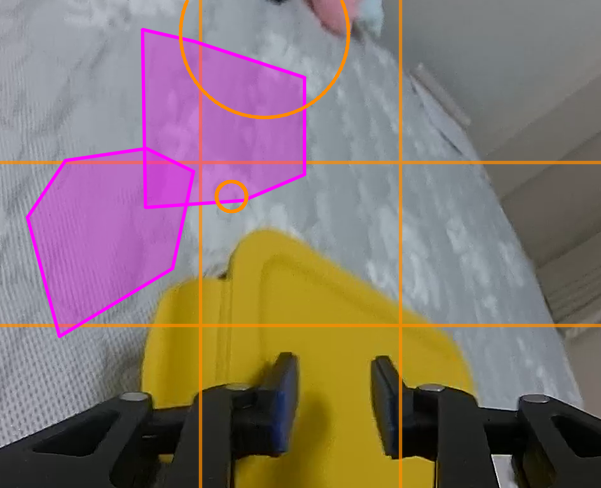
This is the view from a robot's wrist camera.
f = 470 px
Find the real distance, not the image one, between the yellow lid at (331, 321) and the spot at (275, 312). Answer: Approximately 3.2 cm
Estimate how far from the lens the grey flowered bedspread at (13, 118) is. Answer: Approximately 21.2 cm
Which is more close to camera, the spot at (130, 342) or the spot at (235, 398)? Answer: The spot at (235, 398)
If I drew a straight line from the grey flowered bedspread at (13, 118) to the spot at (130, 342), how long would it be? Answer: Approximately 13.3 cm
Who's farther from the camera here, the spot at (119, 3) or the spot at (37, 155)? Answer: The spot at (119, 3)
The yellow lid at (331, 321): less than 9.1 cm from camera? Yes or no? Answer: No
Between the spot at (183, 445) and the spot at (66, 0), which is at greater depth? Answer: The spot at (66, 0)
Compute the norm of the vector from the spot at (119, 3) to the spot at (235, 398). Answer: Approximately 37.1 cm
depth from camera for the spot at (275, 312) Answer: Approximately 18.1 cm
